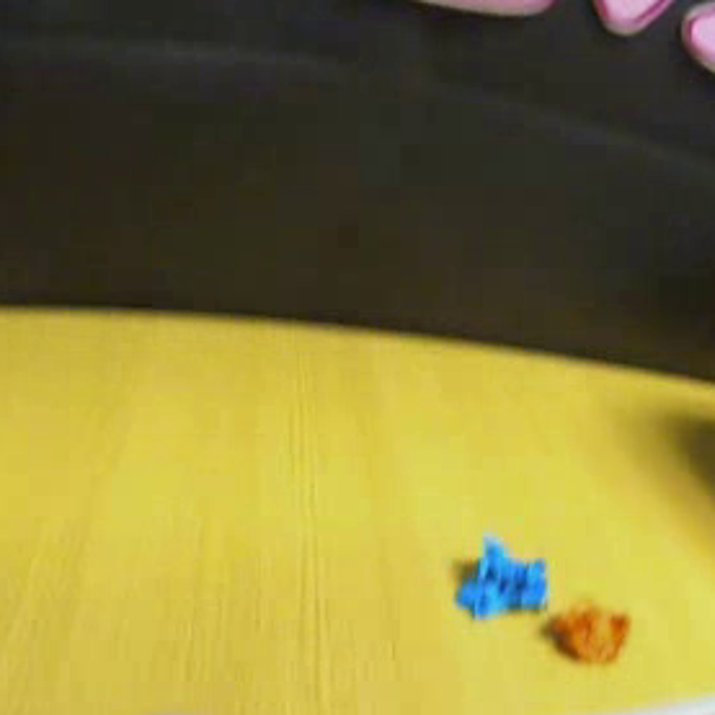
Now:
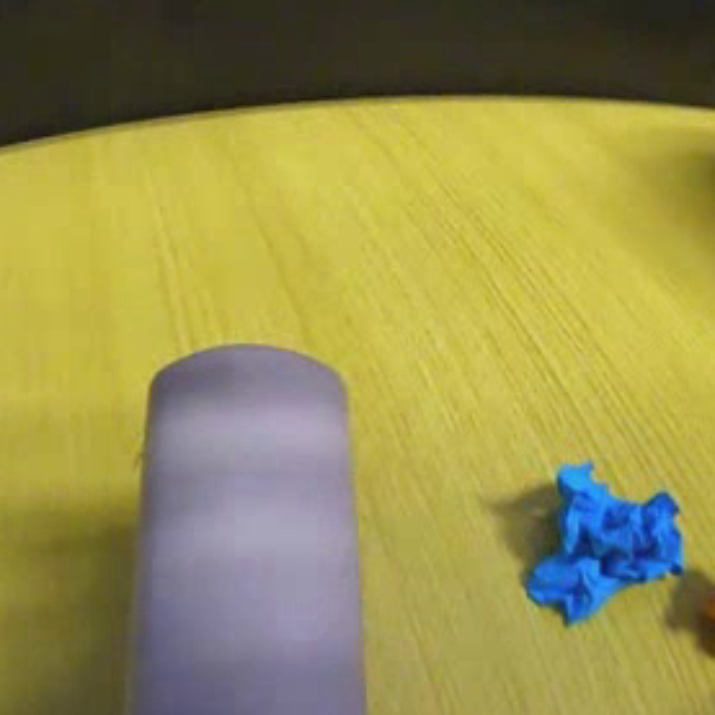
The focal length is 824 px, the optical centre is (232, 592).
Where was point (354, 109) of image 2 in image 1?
[441, 347]
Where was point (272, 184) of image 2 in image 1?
[372, 381]
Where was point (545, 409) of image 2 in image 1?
[491, 523]
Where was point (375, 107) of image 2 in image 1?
[455, 348]
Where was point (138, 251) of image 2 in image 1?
[281, 400]
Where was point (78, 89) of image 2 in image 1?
[272, 292]
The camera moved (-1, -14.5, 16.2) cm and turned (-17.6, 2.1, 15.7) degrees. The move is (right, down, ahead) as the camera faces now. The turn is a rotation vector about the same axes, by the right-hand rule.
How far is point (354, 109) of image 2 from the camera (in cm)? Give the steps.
Match in image 1: (441, 347)
Lens distortion: too large to triangulate
Depth by eye ≈ 36.8 cm
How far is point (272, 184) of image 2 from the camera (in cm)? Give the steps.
Match in image 1: (372, 381)
Lens distortion: too large to triangulate
Depth by eye ≈ 33.3 cm
